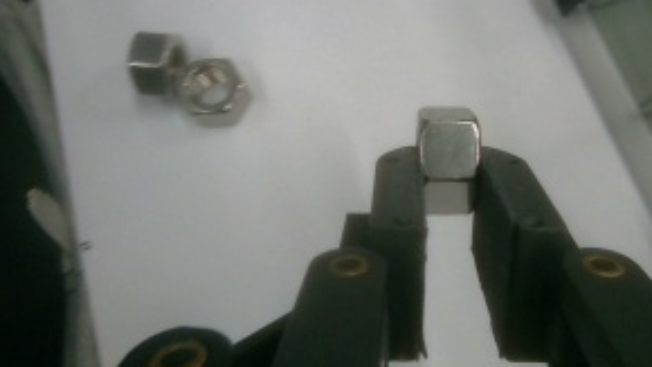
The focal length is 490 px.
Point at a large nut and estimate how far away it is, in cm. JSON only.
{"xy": [450, 136], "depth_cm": 9.4}
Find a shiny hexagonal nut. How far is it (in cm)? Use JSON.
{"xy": [212, 86], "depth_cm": 17.2}
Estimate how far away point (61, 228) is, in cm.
20.9
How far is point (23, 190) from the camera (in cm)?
20.5
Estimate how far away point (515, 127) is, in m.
0.181
